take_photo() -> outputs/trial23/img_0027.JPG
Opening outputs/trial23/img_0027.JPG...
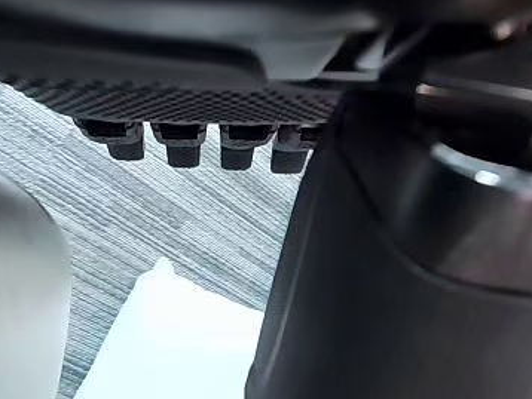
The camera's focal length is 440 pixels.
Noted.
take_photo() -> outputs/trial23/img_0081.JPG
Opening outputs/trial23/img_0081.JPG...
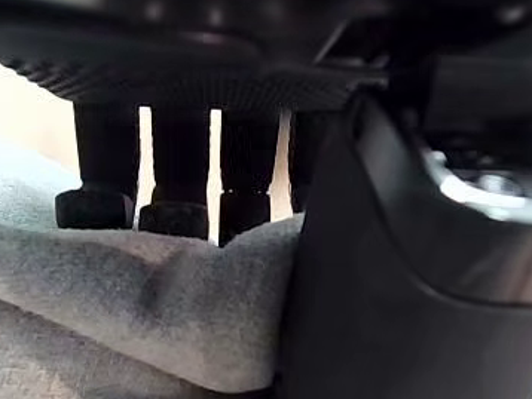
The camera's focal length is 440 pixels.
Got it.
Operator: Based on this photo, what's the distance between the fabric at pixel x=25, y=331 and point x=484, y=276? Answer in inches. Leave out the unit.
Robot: 2.7
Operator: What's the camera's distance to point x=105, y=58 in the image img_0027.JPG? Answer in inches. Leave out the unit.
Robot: 2.2
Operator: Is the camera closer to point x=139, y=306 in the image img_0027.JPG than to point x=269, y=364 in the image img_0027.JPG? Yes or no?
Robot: no
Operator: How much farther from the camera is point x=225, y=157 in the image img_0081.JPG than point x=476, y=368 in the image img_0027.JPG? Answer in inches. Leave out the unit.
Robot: 3.2
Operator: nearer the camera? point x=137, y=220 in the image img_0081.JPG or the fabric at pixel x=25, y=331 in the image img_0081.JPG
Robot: fabric at pixel x=25, y=331 in the image img_0081.JPG
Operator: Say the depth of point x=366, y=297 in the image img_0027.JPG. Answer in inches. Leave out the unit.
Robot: 2.0
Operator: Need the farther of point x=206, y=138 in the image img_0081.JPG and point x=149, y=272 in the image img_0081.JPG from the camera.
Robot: point x=206, y=138 in the image img_0081.JPG
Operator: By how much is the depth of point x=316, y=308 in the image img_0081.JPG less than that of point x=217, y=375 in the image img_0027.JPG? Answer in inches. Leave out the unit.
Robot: 13.2
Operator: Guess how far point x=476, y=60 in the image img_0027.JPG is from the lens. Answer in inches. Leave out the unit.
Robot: 2.0
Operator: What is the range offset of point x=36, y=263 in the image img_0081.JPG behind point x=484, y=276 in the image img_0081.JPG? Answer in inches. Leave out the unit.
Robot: 0.9
